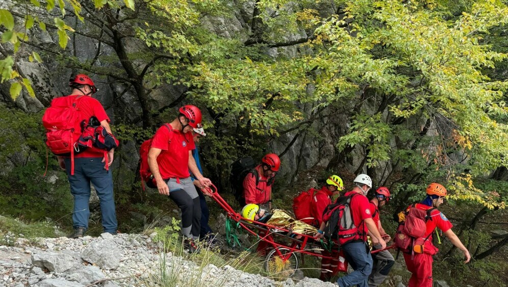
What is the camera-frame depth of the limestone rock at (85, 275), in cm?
347.5
